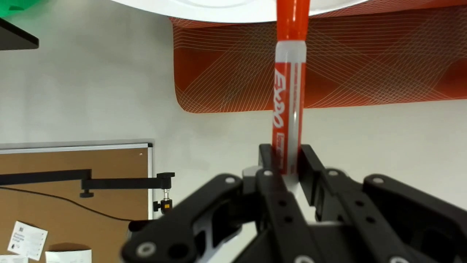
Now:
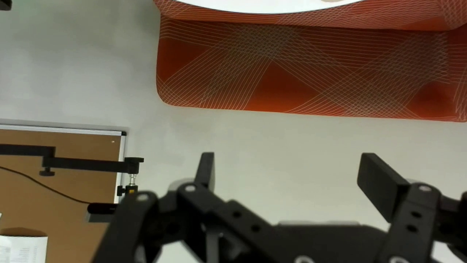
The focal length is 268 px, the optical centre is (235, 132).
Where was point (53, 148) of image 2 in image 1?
[89, 170]
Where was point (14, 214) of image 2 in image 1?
[58, 231]
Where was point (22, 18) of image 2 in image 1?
[44, 46]
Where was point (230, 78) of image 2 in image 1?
[248, 80]
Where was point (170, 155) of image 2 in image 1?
[196, 161]
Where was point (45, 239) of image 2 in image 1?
[89, 251]
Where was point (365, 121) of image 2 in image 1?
[390, 107]
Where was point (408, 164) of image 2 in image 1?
[441, 147]
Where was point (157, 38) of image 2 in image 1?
[171, 48]
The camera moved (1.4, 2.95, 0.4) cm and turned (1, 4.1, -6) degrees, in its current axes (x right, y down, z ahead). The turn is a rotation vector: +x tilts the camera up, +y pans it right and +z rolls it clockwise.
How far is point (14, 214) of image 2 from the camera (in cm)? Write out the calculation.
Match in image 1: (58, 231)
Lens distortion: small
Corrected for the turn = (58, 231) rotated by (-1, -4.1, 6) degrees = (17, 221)
Shift in y = 221 - 214 = 7 px, too small to triangulate
Estimated depth ≈ 118.9 cm
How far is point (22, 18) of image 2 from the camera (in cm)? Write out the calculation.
Match in image 1: (44, 46)
Lens distortion: small
Corrected for the turn = (44, 46) rotated by (-1, -4.1, 6) degrees = (25, 25)
Shift in y = 25 - 18 = 7 px, too small to triangulate
Estimated depth ≈ 123.7 cm
